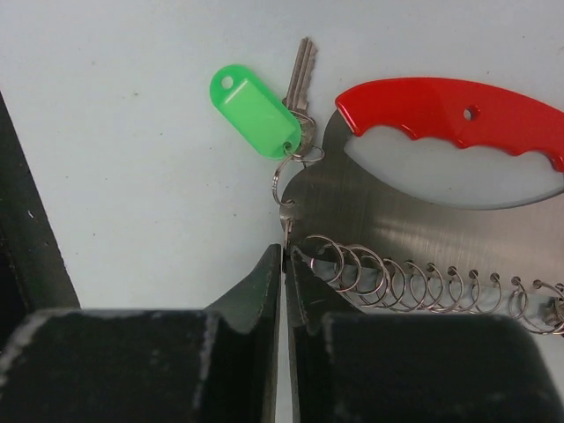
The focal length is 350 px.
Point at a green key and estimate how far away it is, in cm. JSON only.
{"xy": [240, 94], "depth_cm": 14.4}
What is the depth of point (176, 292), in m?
0.164
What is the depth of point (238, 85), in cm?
14.5
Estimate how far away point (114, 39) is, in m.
0.156
